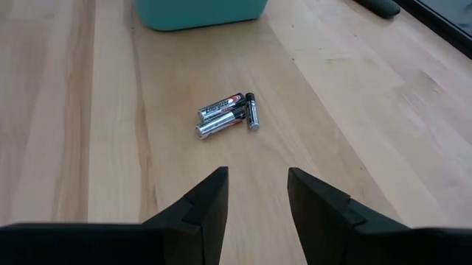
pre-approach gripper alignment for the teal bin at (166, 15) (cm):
9.7 to the left and 9.0 up
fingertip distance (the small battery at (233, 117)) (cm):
12.4
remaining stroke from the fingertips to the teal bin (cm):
22.0
